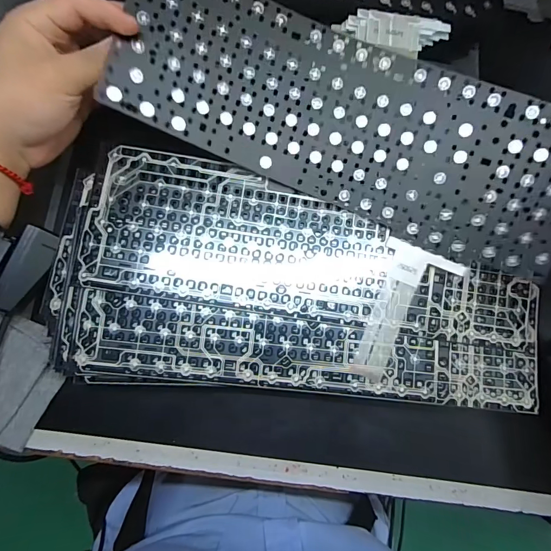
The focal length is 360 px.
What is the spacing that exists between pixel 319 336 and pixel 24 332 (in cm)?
23.6

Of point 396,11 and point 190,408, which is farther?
point 396,11

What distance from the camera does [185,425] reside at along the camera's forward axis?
293 mm

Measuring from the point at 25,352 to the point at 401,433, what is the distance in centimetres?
31.6

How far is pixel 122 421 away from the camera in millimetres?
291

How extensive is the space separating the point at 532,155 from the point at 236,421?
1.005ft

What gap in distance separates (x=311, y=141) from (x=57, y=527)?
722mm

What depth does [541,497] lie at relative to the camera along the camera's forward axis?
11.90 inches

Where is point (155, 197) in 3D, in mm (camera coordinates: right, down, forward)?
(-97, -62, 298)

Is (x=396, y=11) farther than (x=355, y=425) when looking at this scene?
Yes

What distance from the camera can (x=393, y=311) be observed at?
290 millimetres

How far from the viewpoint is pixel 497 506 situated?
0.299 metres

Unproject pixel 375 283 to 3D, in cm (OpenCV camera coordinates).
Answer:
(8.2, 0.7, 29.3)

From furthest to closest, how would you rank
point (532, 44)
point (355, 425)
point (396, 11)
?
point (532, 44) > point (396, 11) > point (355, 425)

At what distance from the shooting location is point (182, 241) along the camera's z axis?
29.1cm

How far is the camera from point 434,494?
295mm

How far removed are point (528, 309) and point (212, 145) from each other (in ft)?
0.961

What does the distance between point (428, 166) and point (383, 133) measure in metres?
0.044

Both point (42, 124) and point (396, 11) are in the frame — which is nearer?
point (42, 124)

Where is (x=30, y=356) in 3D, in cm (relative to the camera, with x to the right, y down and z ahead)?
(-19.3, 6.5, 28.6)

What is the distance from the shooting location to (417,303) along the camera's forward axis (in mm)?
292

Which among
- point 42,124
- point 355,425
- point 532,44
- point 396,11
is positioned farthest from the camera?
point 532,44

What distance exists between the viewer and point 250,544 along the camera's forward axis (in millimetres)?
284
